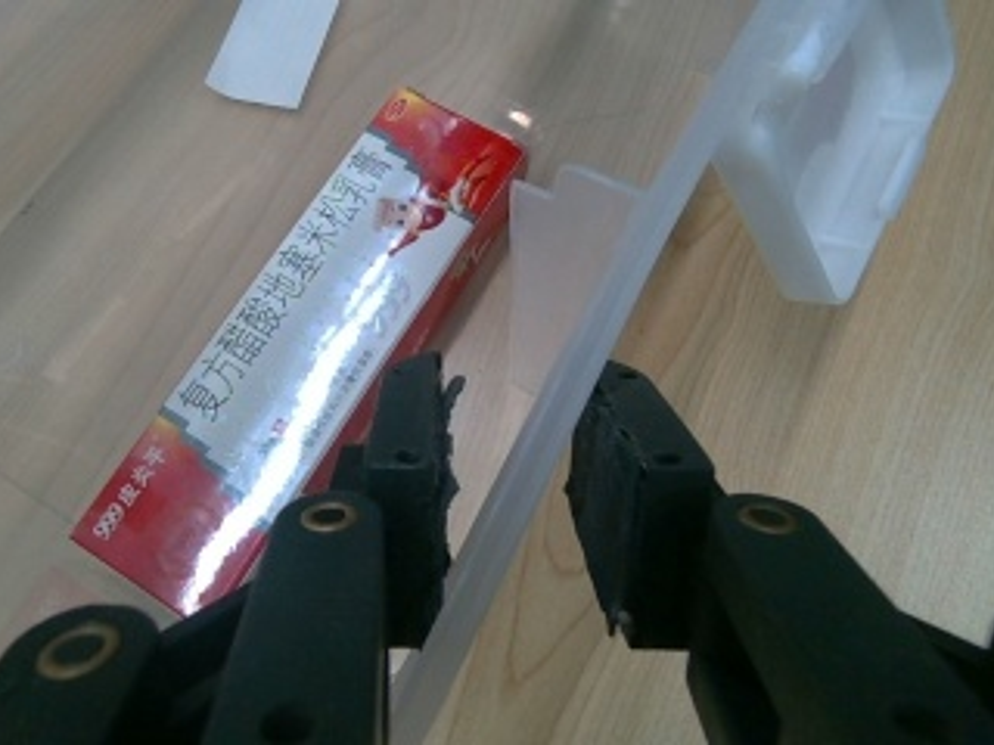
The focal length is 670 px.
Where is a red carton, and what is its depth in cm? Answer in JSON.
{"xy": [355, 287], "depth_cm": 16.8}
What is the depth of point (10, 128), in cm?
21.8
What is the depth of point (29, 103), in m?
0.221
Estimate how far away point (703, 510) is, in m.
0.074
